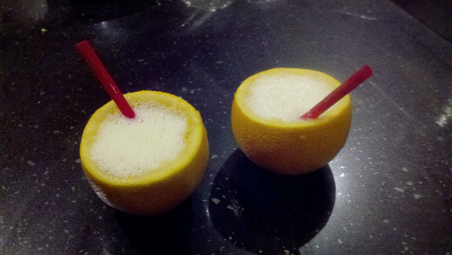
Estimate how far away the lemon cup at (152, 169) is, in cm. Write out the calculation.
Opposite edges: (79, 152), (208, 152)
Real size ≈ 9.1 cm
Apparent size = 208 − 79 = 129 px
Focal length ≈ 460 px
Distance from the camera = focal length × real size ÷ apparent size = 460 × 9.1 ÷ 129 = 32.4 cm
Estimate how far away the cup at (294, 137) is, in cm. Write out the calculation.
Opposite edges: (231, 121), (351, 121)
Real size ≈ 8.9 cm
Apparent size = 351 − 231 = 120 px
Distance from the camera = focal length × real size ÷ apparent size = 460 × 8.9 ÷ 120 = 34.1 cm
